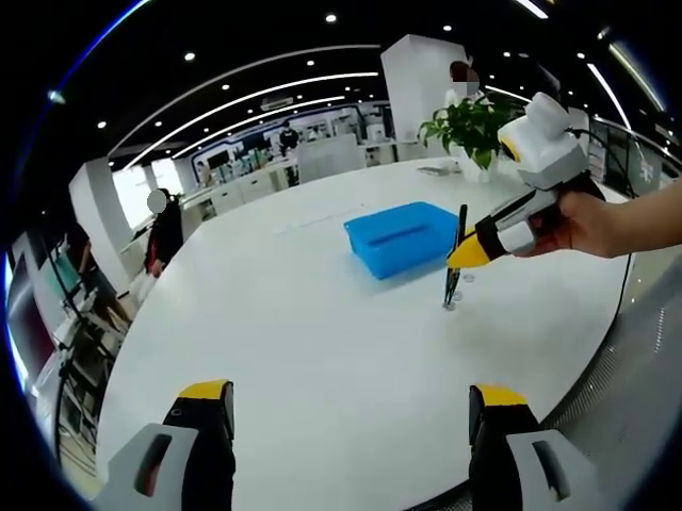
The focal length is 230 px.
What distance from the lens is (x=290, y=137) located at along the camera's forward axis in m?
4.376

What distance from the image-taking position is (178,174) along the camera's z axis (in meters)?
3.924

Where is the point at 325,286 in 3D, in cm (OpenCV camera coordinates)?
(-4.1, 1.7, 33.7)

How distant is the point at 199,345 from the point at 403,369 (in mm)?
295

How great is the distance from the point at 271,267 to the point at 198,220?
3.566 meters

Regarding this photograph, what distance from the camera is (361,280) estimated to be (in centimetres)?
33.4

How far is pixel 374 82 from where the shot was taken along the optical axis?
12.571ft

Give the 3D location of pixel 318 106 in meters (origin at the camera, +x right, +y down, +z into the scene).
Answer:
(-0.815, -3.957, 4.171)

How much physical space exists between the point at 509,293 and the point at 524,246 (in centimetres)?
12.4

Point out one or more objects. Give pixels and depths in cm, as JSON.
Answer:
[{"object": "tweezers", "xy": [452, 279], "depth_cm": 23.4}, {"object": "potted plant", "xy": [469, 124], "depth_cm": 52.3}, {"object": "washers", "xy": [449, 306], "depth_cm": 26.0}]

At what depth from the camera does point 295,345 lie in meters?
0.256

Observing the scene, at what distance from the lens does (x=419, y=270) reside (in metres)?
0.325

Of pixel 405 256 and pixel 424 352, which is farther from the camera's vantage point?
pixel 405 256

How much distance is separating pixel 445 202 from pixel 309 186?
0.617m

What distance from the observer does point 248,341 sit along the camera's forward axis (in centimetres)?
27.3

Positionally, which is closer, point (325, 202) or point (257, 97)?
point (325, 202)

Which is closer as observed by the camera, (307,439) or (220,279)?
(307,439)

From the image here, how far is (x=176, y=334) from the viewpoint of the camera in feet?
1.001
